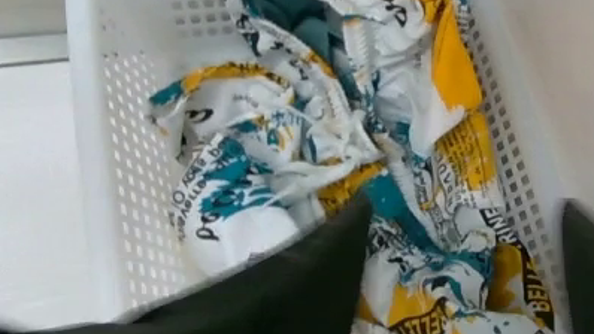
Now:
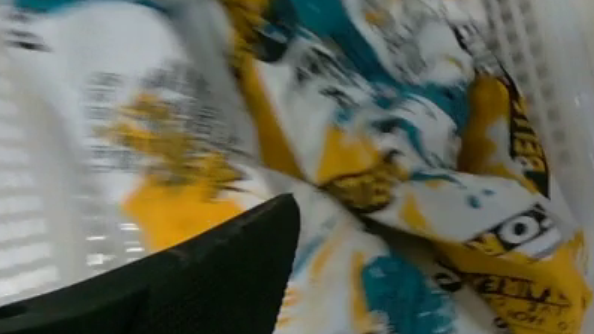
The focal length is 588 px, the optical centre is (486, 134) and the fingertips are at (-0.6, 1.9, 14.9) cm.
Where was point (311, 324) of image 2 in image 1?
out of view
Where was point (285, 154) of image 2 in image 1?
[364, 306]
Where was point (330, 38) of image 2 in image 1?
[394, 221]
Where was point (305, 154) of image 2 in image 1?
[378, 305]
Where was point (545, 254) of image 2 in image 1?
out of view
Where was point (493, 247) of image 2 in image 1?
out of view
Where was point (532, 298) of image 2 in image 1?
out of view
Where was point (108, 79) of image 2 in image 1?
[252, 255]
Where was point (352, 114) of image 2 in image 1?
[412, 274]
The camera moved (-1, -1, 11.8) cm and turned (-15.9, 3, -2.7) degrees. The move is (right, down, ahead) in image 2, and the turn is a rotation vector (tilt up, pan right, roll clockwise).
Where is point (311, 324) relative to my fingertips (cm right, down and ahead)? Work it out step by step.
Match in image 1: out of view, so can't triangulate
Estimated depth: about 21.0 cm
Right of the camera = (x - centre x) * depth / focal length = (311 - 486) * 21.0 / 588 = -6.2 cm
Down from the camera = (y - centre y) * depth / focal length = (324 - 134) * 21.0 / 588 = 6.8 cm
Offset = (right, down, depth) - fingertips = (-6.2, 6.8, 21.0) - (-0.6, 1.9, 14.9) = (-5.6, 4.9, 6.1) cm
Between the fingers? no
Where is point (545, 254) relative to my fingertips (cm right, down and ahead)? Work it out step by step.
Match in image 1: out of view, so can't triangulate
Estimated depth: about 20.6 cm
Right of the camera = (x - centre x) * depth / focal length = (545 - 486) * 20.6 / 588 = 2.1 cm
Down from the camera = (y - centre y) * depth / focal length = (254 - 134) * 20.6 / 588 = 4.2 cm
Offset = (right, down, depth) - fingertips = (2.1, 4.2, 20.6) - (-0.6, 1.9, 14.9) = (2.7, 2.3, 5.7) cm
Between the fingers? no
